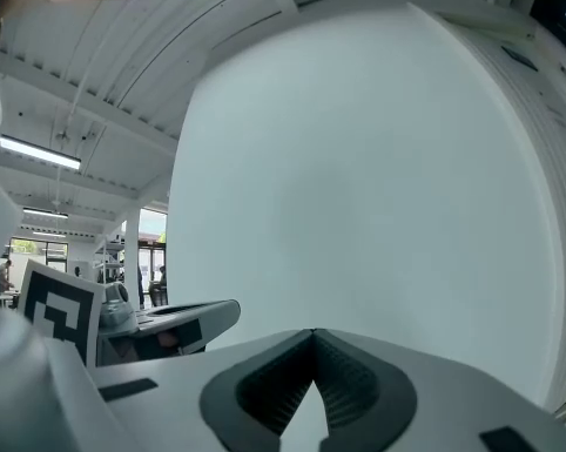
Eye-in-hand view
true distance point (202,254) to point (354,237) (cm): 54.0
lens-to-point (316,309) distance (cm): 42.2
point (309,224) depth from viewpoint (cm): 46.9
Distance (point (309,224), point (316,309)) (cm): 22.4
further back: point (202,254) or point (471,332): point (202,254)
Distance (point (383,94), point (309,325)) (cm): 72.0
